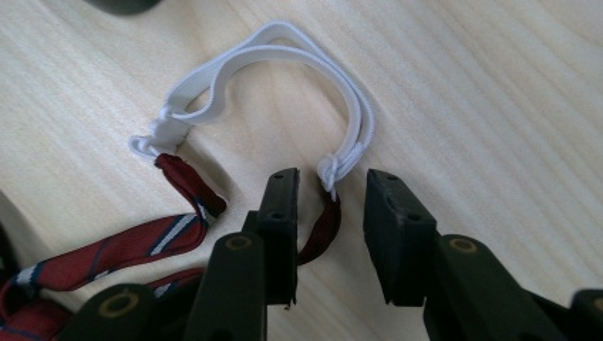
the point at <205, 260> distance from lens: 11.1 cm.
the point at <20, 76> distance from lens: 11.1 cm.
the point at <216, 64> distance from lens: 10.6 cm.
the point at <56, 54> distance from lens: 11.0 cm.
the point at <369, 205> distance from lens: 9.0 cm.
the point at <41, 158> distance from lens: 11.4 cm.
